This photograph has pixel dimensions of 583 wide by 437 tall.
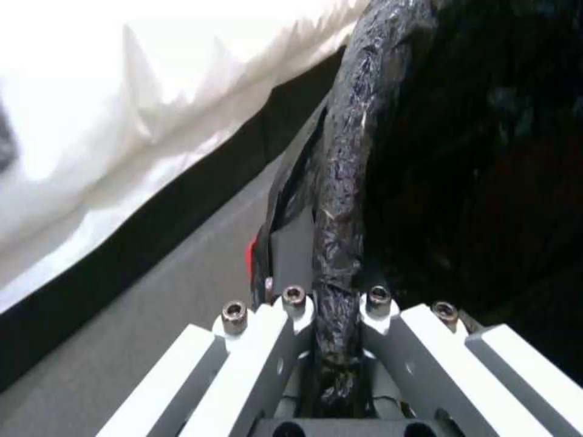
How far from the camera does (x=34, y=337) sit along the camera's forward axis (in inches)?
11.13

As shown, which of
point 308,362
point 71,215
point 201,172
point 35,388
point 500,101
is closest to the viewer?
point 308,362

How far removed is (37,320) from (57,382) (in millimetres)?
69

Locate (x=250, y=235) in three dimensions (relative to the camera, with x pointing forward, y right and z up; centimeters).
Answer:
(49.9, -7.2, -1.9)

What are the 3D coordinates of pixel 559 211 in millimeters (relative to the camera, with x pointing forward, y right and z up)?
(189, 171, 4)

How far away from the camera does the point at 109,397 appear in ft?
1.192

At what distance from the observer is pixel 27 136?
0.194 metres

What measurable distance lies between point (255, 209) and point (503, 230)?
0.359 meters

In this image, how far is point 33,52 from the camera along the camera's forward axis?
7.61 inches

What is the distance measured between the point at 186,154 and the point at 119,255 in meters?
0.111

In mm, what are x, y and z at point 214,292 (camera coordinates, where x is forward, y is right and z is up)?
(459, -122, -83)

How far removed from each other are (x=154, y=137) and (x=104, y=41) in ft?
0.243

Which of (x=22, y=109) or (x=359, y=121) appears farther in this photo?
(x=22, y=109)

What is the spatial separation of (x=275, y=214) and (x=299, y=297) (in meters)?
0.048

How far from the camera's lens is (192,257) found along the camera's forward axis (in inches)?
16.21

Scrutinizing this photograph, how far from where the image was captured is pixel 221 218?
44.4 cm

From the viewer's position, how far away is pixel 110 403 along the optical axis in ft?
1.208

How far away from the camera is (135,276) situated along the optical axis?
0.352 meters

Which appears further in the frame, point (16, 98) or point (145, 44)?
point (145, 44)

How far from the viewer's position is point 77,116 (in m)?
0.219

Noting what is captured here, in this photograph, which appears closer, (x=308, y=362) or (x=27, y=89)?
(x=308, y=362)

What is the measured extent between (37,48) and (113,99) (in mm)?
52

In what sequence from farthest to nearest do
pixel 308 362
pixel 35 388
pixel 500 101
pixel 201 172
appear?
1. pixel 201 172
2. pixel 35 388
3. pixel 500 101
4. pixel 308 362
